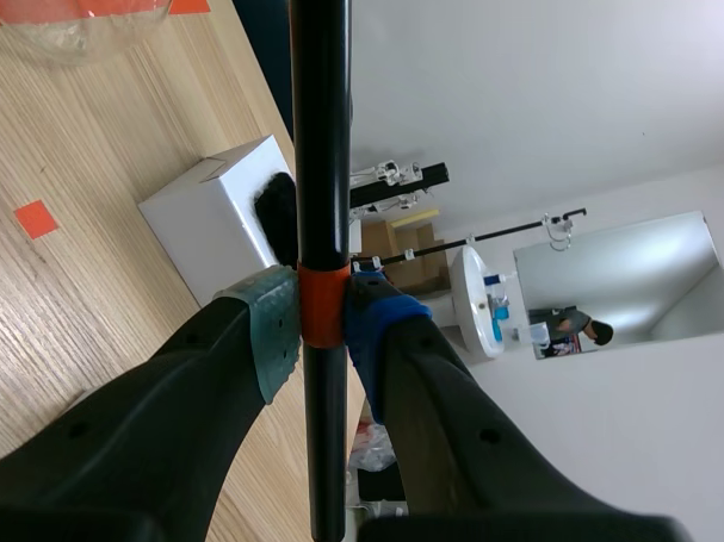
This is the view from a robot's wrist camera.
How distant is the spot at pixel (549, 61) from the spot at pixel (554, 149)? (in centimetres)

Somewhere around 60 centimetres.

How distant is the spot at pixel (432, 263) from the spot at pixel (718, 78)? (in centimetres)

Somewhere around 151 centimetres.

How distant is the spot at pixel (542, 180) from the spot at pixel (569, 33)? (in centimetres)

Somewhere around 97 centimetres.

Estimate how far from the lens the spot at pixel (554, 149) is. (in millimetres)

It's 2115 millimetres away.

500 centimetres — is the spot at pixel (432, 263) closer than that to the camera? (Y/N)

Y.

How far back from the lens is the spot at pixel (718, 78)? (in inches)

Estimated at 68 inches.

